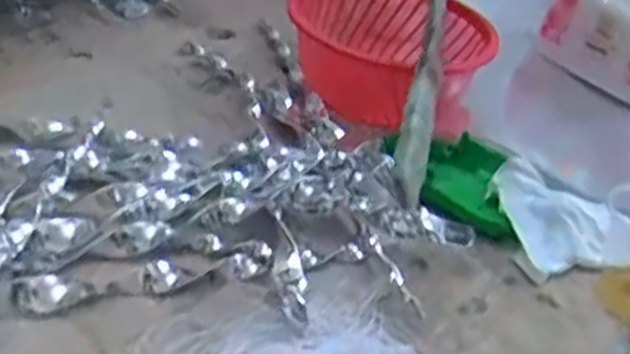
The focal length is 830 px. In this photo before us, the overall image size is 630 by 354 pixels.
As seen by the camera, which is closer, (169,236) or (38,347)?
(38,347)

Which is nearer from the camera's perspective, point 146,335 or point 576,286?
point 146,335

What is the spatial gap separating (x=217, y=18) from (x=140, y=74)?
0.140 meters

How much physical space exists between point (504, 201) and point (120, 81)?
0.357 meters

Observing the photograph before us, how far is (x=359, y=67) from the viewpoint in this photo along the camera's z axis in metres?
0.681

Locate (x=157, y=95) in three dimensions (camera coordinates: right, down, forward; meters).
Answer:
(-0.138, -0.072, 0.732)

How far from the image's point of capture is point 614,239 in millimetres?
603

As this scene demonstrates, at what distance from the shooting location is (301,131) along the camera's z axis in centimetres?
69.1

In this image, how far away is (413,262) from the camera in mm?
589

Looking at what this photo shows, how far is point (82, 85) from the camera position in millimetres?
739

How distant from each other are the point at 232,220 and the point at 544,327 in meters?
0.223

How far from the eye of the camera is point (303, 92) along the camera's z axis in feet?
2.460

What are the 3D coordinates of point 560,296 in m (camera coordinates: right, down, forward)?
(0.171, 0.083, 0.572)

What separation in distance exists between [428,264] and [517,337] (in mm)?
82

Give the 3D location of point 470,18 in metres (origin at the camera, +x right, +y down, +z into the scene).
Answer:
(0.142, -0.145, 0.749)

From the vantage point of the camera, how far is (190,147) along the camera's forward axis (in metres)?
0.643

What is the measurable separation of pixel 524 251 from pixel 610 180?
0.300m

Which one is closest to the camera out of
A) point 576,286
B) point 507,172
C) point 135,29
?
point 576,286

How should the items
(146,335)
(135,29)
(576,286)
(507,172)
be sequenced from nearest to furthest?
(146,335) → (576,286) → (507,172) → (135,29)

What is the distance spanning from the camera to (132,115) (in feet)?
2.311

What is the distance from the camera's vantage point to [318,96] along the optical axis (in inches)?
28.73

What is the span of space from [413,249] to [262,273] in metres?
0.116

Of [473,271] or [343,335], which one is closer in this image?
[343,335]
